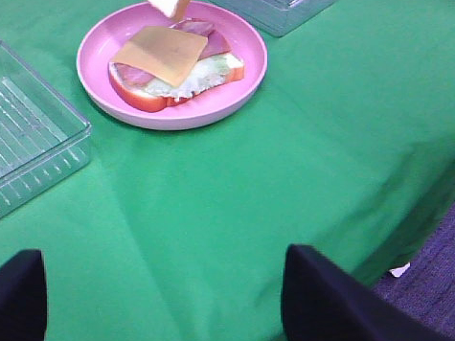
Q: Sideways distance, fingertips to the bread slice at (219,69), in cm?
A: 6.9 centimeters to the right
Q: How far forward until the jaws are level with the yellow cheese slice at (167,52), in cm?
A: about 42.7 centimeters
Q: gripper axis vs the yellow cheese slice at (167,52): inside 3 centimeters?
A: yes
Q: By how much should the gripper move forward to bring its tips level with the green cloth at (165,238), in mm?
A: about 254 millimeters
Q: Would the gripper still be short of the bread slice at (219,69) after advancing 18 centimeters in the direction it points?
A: yes
